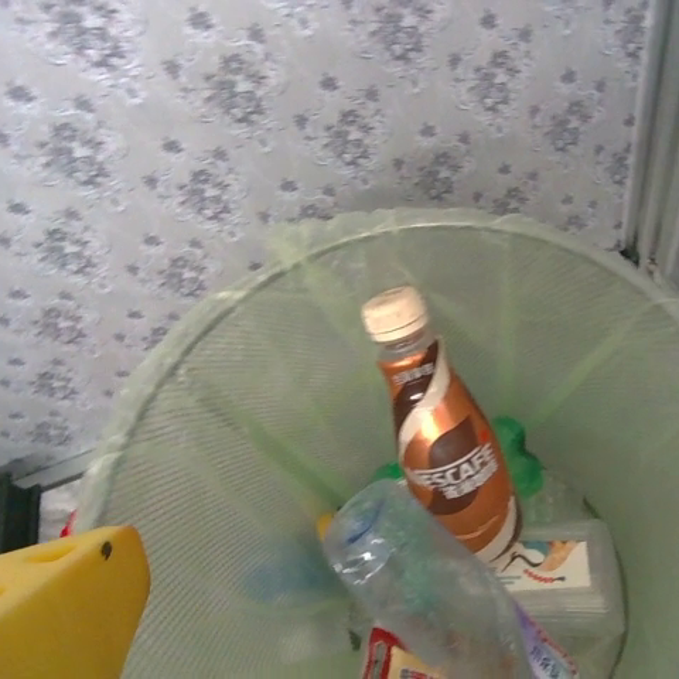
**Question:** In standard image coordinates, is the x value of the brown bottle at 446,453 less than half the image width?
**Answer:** No.

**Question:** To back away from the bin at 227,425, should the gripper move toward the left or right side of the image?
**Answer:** Right.

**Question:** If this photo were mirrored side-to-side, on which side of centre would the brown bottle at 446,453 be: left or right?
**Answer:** Left.

